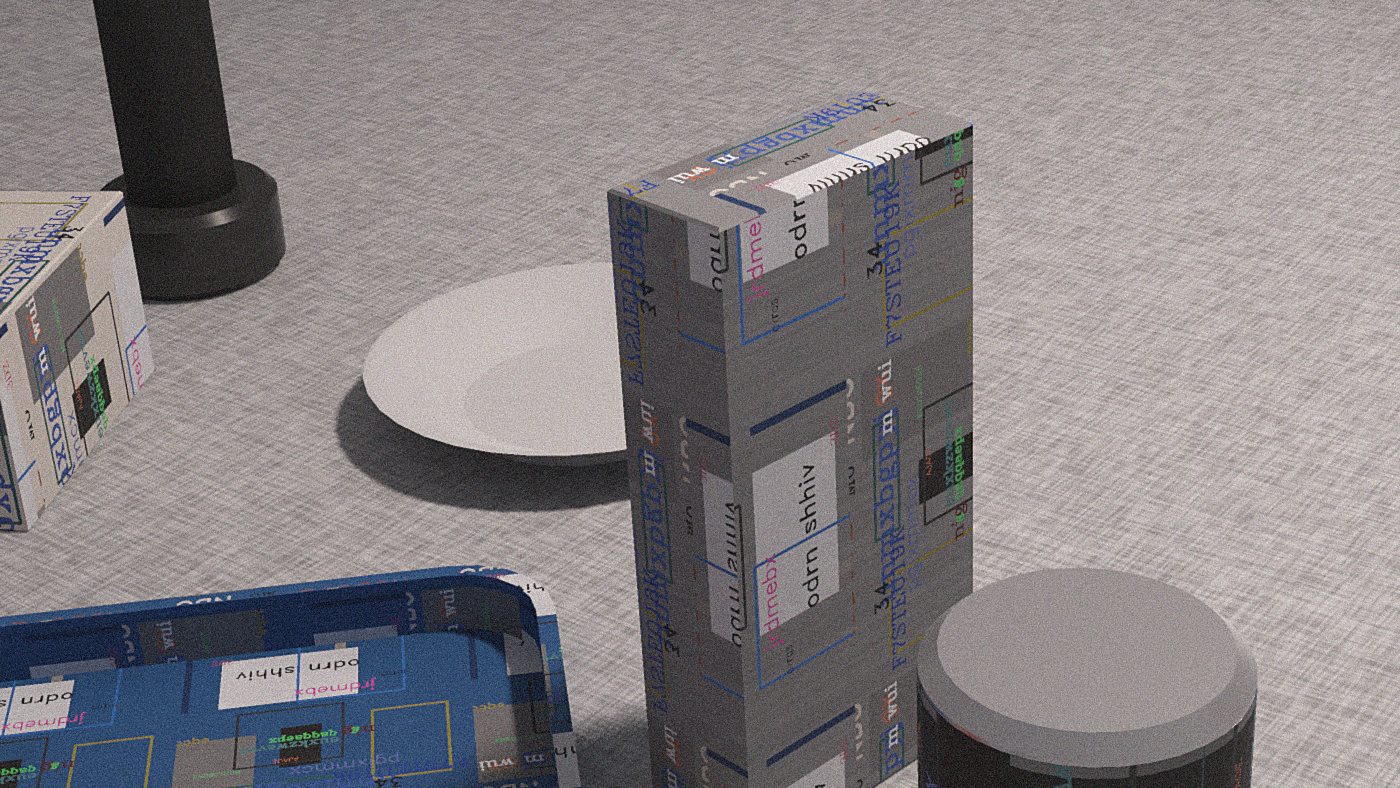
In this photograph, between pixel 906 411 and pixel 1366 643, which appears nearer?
pixel 906 411

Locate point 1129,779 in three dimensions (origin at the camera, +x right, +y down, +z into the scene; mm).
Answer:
(79, 71, 428)

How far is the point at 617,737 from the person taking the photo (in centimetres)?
64.3

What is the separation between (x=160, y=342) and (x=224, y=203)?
0.216ft

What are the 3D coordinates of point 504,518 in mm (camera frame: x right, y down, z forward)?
(-64, 41, 755)

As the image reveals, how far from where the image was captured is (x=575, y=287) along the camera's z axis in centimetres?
87.5

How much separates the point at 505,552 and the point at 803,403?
212mm

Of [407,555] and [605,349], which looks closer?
[407,555]

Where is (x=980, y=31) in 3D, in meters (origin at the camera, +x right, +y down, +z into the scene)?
(0.141, -0.182, 1.166)

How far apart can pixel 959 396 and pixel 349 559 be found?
0.236 metres

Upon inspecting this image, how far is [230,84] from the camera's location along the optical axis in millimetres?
1155

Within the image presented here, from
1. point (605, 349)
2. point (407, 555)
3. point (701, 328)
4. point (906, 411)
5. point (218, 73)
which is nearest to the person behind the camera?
point (701, 328)

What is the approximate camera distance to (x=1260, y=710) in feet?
2.093

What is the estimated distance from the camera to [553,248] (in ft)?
3.116

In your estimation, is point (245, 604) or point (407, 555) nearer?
point (245, 604)

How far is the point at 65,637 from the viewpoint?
67.5 cm

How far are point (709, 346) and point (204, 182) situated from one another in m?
0.444

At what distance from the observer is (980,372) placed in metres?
0.830

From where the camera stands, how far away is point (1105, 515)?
736 mm

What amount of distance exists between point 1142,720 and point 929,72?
2.359 feet

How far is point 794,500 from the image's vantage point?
0.556 meters

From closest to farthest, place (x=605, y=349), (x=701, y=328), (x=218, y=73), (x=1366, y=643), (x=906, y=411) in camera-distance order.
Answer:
(x=701, y=328) < (x=906, y=411) < (x=1366, y=643) < (x=605, y=349) < (x=218, y=73)

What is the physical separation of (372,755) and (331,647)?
0.192 ft
